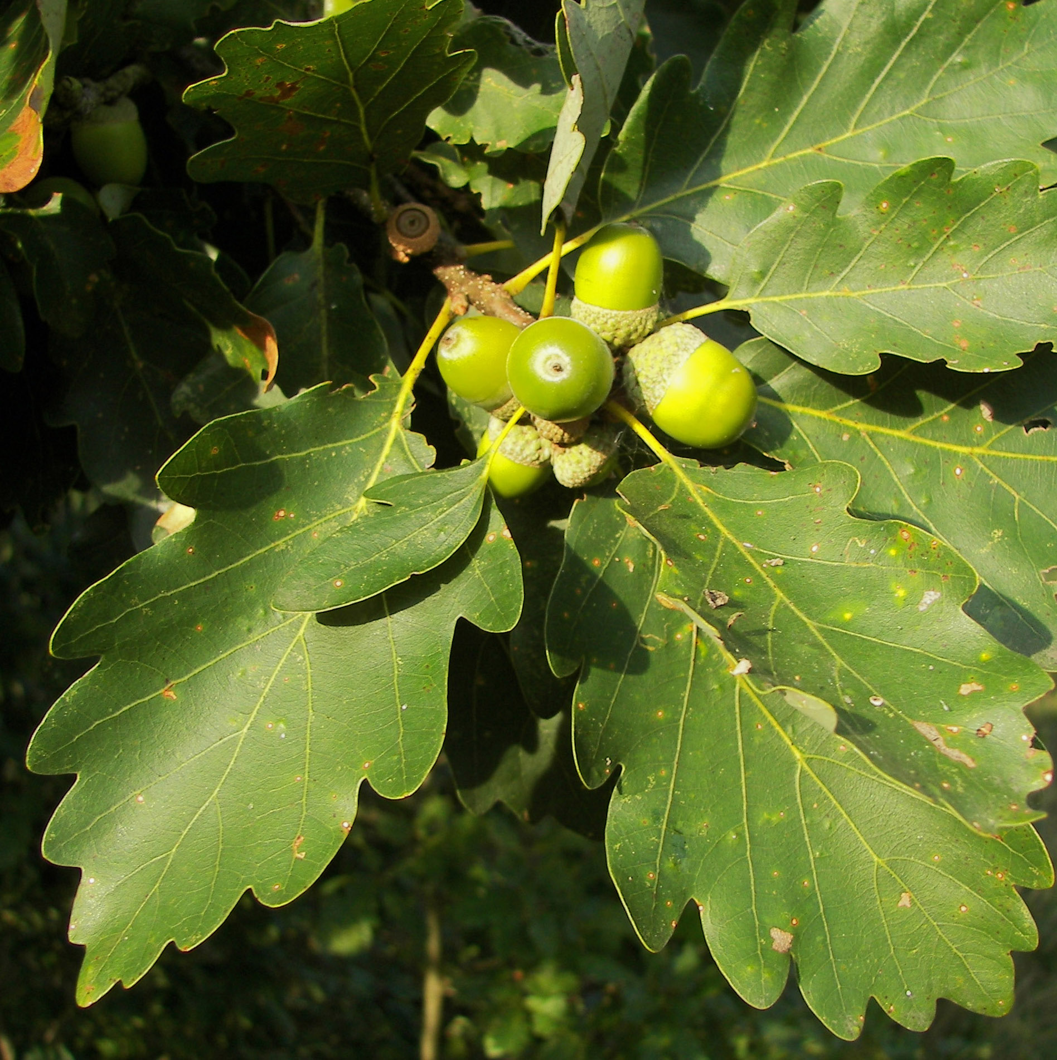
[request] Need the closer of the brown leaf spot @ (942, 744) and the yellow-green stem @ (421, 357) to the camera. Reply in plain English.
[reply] It's the brown leaf spot.
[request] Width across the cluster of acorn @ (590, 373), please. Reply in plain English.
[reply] About 4.1 cm.
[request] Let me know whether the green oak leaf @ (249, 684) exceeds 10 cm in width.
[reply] No.
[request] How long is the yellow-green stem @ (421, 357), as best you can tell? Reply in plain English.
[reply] 2.1 cm or so.
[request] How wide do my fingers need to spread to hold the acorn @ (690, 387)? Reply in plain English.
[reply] 1.5 cm, roughly.
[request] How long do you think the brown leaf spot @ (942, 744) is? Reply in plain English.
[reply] I make the brown leaf spot @ (942, 744) about 1.0 cm.
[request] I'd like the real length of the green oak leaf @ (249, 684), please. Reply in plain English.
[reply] I'd say 10.1 cm.
